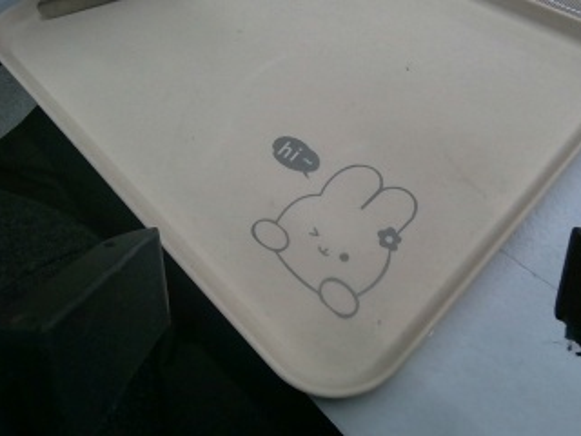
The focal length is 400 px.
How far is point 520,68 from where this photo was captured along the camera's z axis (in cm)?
22.8

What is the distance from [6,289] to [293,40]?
226 mm

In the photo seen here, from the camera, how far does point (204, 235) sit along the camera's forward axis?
0.681 ft

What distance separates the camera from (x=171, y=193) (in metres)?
0.224

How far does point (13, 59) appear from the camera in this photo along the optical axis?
303 mm

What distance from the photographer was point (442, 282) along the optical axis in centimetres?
17.5

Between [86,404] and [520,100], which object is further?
[520,100]

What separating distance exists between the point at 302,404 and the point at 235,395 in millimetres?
31

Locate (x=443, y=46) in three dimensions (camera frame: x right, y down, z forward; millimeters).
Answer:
(100, -111, 247)

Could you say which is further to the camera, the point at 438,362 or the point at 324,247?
the point at 324,247

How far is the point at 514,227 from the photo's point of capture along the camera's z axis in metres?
0.176

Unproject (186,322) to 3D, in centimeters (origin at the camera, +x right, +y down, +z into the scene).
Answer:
(-5.0, 5.0, 19.5)

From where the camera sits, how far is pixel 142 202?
0.222 meters

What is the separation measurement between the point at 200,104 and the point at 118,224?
0.093m

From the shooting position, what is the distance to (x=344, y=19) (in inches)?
10.82

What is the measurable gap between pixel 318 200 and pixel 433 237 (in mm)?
61

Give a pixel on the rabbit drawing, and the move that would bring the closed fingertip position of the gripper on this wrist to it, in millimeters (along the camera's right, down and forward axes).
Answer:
(334, 240), offset (4, 5, 83)

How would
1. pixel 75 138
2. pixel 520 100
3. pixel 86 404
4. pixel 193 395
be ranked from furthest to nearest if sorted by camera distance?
1. pixel 75 138
2. pixel 520 100
3. pixel 193 395
4. pixel 86 404
